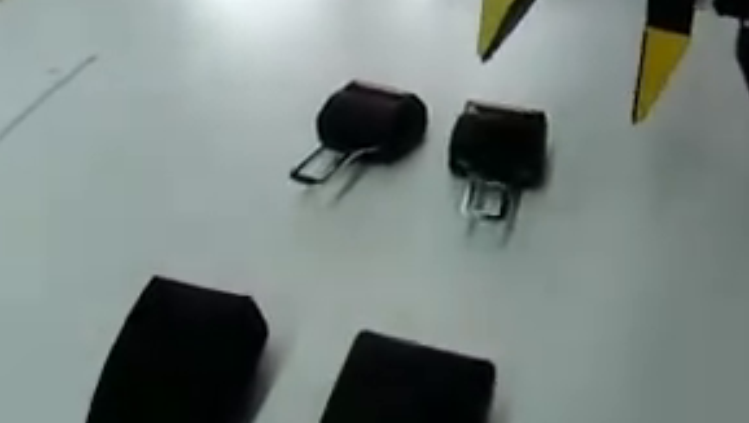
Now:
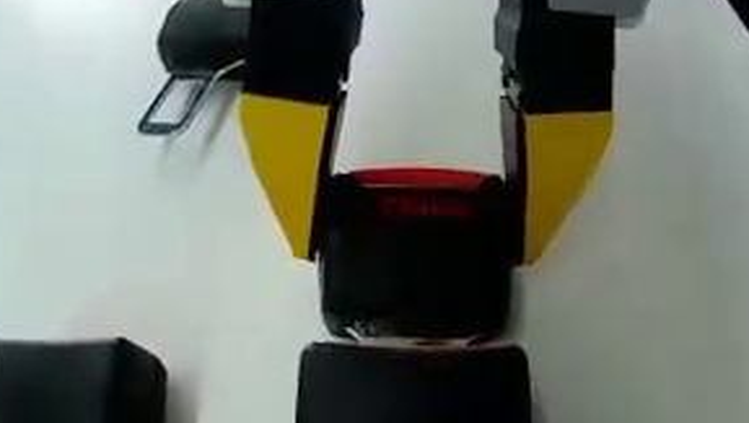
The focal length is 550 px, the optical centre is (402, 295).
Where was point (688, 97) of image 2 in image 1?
[713, 236]
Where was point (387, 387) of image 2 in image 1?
[411, 364]
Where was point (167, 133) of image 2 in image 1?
[310, 184]
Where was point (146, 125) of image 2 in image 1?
[297, 174]
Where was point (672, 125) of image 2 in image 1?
[691, 256]
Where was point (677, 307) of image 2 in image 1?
[649, 386]
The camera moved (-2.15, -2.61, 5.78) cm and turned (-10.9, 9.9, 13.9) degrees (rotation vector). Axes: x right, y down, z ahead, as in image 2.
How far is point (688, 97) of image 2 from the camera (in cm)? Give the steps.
Same point in image 1: (713, 236)
Lens distortion: too large to triangulate
Depth by eye ≈ 19.3 cm
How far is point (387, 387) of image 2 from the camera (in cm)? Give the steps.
Same point in image 1: (411, 364)
Lens distortion: small
Without the rotation = (411, 364) rotated by (10.9, -9.9, -13.9) degrees = (320, 267)
Parallax in y = 267 - 387 = -120 px
Pixels from centre = 267 - 295 = -28 px
Depth = (focal length · move down - pixels from centre · move ahead) / parallax = (550 · (-2.61) - (-28) · 5.78) / (-120) = (-1435.5 - (-161.84)) / (-120) = -1273.66 / (-120) = 10.6 cm
